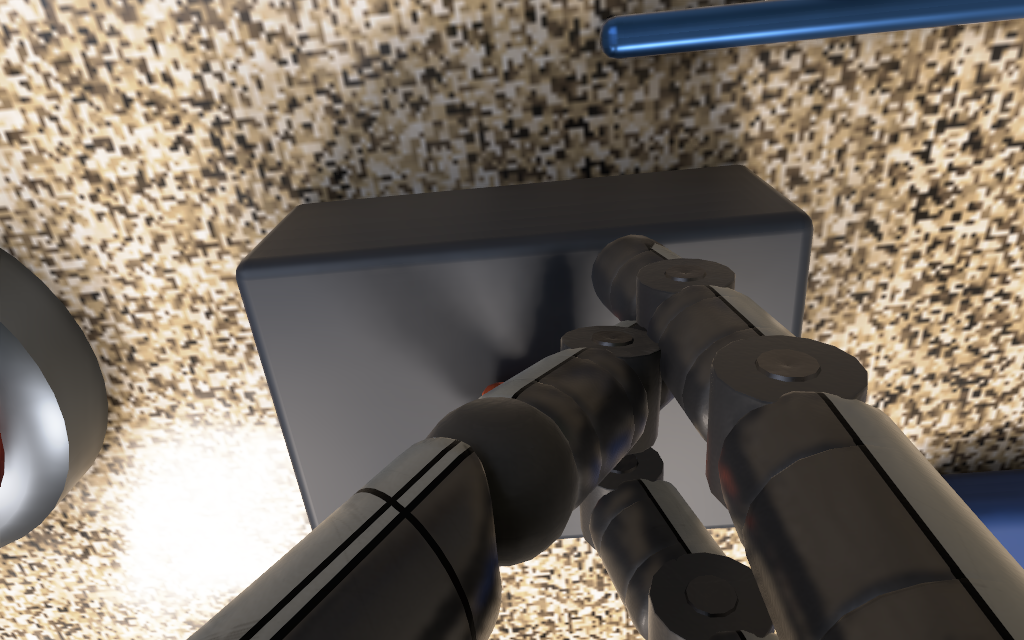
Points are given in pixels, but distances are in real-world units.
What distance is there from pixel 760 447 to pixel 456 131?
0.449ft

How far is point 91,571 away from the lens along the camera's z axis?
0.844ft

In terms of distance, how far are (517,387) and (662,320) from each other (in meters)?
0.030

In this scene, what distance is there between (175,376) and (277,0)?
0.122 m

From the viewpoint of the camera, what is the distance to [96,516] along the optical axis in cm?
24.5

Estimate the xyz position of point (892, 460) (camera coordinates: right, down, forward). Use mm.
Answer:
(36, 13, 62)

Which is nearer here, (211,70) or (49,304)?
(211,70)

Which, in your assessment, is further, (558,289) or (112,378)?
(112,378)

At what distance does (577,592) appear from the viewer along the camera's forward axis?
0.262 metres

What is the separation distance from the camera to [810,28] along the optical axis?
0.162 m

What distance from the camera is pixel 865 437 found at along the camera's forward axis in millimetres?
65

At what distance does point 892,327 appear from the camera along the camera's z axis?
8.24 inches

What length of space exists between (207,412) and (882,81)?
22.8 centimetres

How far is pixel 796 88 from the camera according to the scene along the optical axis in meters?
0.177

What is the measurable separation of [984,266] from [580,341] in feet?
0.541

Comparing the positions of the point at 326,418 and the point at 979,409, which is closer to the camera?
the point at 326,418

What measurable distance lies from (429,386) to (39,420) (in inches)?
4.90

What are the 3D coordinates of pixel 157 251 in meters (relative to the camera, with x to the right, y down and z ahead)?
(-0.106, -0.020, 0.198)

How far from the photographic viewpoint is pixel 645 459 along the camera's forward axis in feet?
0.412

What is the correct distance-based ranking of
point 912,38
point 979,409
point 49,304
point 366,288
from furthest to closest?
1. point 979,409
2. point 49,304
3. point 912,38
4. point 366,288

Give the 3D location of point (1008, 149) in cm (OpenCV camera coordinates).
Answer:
(13.8, -4.7, 18.4)

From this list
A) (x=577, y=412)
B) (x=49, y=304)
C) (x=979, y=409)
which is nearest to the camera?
(x=577, y=412)

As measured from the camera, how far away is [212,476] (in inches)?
9.31
